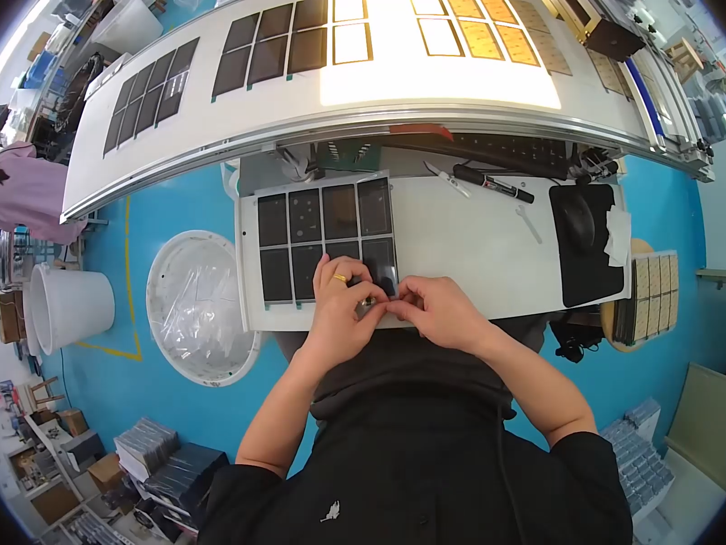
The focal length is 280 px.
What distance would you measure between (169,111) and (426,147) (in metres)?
0.416

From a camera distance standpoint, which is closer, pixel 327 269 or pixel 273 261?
pixel 327 269

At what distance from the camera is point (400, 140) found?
41.0cm

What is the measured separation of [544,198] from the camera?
1.309 feet

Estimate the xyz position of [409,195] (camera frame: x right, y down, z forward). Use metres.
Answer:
(0.071, -0.118, 0.415)

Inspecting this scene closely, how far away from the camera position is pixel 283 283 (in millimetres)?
441

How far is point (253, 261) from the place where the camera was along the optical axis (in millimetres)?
443

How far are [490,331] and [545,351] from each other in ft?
2.130

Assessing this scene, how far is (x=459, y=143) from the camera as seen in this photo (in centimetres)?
39.4

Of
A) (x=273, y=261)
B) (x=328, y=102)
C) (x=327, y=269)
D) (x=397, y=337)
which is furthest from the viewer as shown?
(x=397, y=337)

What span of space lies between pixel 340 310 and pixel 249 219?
231 mm

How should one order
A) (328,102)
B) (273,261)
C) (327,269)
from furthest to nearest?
(273,261) → (327,269) → (328,102)

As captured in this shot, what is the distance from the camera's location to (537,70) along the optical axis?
24.4cm

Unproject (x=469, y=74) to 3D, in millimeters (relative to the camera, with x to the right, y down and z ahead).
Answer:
(126, -236, 253)

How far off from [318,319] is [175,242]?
575 mm

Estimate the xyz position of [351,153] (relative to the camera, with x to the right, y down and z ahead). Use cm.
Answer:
(-1.8, -18.9, 41.8)

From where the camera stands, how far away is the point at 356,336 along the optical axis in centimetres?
37.1

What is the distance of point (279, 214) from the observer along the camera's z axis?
43.6 centimetres

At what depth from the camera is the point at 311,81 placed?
10.58 inches

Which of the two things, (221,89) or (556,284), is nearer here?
(221,89)

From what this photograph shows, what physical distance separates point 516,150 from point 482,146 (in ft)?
0.207

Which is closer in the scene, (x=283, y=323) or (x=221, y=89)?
(x=221, y=89)

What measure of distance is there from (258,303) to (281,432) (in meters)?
0.216
